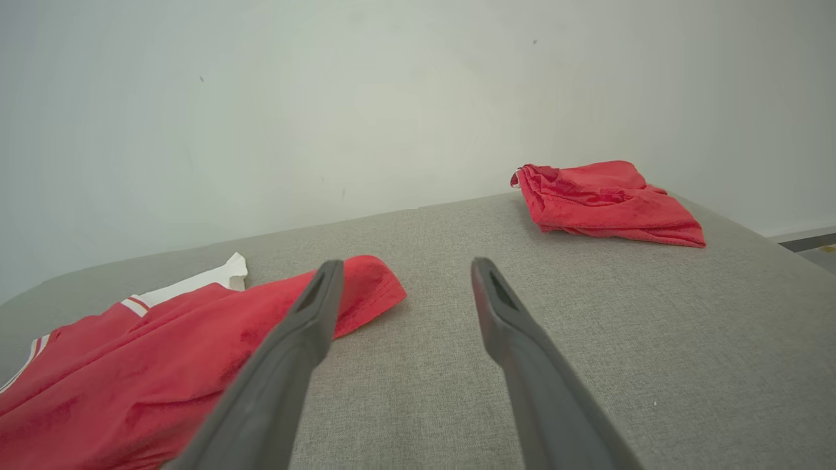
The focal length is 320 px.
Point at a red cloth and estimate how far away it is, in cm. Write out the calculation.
Position in the image: (593, 200)
Edge pixels: (522, 190), (682, 206)
Size in the image = sqrt((682 - 522)**2 + (206 - 190)**2) = 161 px
Actual size ~ 16.5 cm
Depth = focal length * actual size / size in the image = 320 * 16.5 / 161 = 32.8 cm
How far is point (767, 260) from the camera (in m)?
0.272
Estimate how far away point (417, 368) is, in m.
0.226
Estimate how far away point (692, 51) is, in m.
0.536
